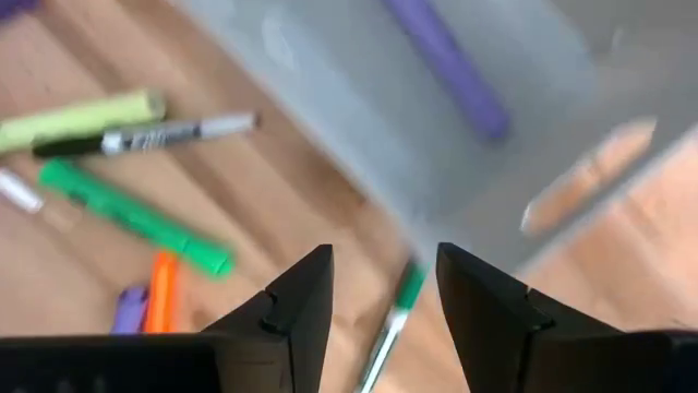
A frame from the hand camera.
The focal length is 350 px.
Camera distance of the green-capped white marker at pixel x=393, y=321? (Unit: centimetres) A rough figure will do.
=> 21 cm.
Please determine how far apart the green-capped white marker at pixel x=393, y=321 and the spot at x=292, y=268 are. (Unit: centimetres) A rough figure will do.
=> 14 cm.
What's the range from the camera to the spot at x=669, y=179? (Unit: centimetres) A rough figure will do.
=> 19 cm.
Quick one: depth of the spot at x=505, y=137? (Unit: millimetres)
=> 191 mm.
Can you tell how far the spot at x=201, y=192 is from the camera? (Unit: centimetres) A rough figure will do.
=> 21 cm.
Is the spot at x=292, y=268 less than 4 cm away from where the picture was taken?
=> No.
